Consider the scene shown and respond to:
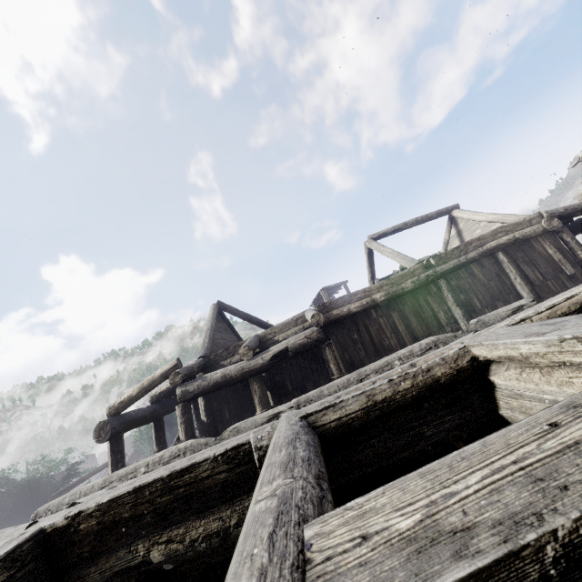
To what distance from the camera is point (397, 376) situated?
2666mm

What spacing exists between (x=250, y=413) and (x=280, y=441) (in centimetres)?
901

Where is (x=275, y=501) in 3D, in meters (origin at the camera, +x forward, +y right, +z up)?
(1.05, -0.05, -0.76)

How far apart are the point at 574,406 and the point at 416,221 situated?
16621 millimetres

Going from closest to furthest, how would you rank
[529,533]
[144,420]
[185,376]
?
[529,533] → [185,376] → [144,420]

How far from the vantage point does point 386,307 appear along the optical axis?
10.6 metres

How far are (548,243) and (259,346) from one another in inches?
436

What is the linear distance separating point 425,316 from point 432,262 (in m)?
2.11

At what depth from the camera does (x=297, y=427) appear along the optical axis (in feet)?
7.29

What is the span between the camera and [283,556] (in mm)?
749

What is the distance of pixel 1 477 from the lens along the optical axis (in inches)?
1154

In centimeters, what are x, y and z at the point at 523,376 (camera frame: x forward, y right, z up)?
(216, 173, -63)

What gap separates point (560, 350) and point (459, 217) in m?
15.7

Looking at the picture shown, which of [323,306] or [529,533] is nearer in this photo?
[529,533]

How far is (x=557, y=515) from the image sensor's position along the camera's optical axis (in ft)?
1.86

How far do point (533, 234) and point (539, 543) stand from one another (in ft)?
43.6

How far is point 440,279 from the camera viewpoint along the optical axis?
10.5 m

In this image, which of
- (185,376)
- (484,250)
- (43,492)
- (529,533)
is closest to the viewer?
(529,533)

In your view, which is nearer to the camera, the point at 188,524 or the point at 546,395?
the point at 546,395

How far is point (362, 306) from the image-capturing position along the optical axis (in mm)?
10578

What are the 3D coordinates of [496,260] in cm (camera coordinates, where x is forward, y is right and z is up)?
(1057, 745, 111)

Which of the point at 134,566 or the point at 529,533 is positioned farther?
the point at 134,566

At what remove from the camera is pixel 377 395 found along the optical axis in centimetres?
259
